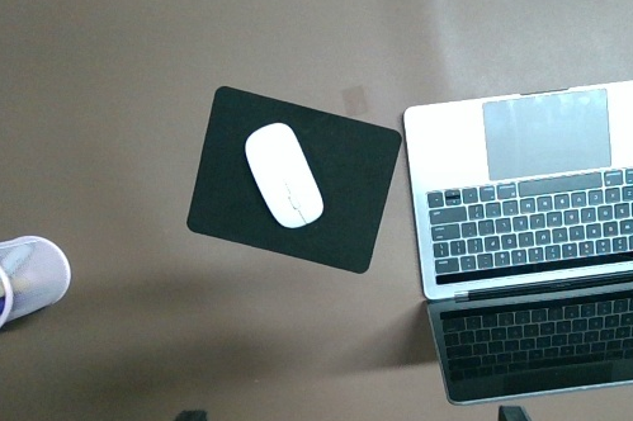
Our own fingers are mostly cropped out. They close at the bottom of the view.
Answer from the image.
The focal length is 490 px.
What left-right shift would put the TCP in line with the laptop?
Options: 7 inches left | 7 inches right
7 inches right

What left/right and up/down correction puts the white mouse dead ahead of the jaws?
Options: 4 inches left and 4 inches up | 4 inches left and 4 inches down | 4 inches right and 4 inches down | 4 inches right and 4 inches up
4 inches left and 4 inches up

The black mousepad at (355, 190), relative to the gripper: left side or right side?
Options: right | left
left

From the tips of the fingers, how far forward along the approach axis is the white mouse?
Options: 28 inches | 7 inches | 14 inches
14 inches

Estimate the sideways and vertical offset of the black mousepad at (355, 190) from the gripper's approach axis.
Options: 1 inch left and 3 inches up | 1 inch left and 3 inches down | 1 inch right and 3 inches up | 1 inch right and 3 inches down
1 inch left and 3 inches up

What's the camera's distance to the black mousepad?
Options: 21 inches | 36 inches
21 inches

